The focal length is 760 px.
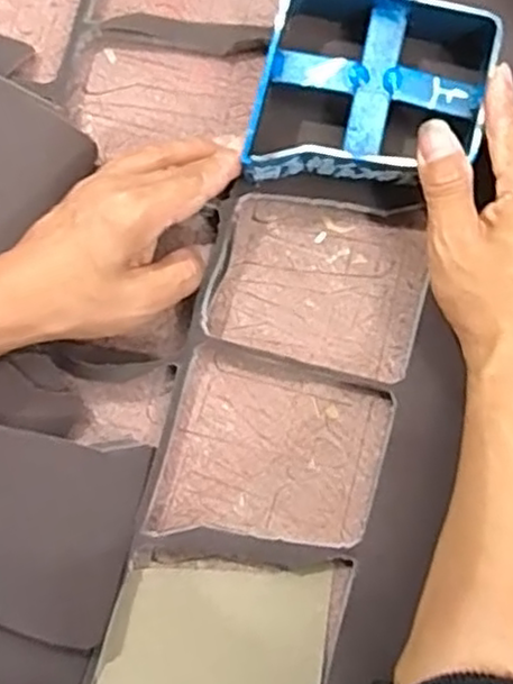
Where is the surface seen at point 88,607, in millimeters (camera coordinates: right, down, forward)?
(-82, 128, 374)

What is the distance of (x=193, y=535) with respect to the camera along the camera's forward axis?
392mm

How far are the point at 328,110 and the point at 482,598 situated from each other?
10.35 inches

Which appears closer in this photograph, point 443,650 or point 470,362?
point 443,650

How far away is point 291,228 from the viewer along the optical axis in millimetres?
425

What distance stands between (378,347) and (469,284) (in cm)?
7.6

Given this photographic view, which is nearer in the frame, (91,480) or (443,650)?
(443,650)

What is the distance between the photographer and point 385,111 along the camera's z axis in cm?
39.8

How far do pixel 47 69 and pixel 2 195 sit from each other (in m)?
0.094

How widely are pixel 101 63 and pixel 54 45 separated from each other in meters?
0.032

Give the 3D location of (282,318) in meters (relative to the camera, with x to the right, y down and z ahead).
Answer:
(0.014, -0.013, 0.418)

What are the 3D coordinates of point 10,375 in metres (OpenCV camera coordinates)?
(-0.127, 0.017, 0.397)

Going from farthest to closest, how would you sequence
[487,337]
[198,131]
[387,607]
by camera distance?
[198,131] → [387,607] → [487,337]

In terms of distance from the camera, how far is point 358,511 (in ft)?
1.312

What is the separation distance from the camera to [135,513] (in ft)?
1.283

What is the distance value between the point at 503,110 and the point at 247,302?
16.3cm

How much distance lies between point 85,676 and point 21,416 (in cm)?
13.3

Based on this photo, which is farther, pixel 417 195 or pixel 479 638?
pixel 417 195

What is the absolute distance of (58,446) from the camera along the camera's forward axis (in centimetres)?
38.7

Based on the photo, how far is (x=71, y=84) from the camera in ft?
1.445

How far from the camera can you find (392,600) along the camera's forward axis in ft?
1.256

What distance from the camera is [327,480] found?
0.405m

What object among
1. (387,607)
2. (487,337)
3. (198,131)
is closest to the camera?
(487,337)
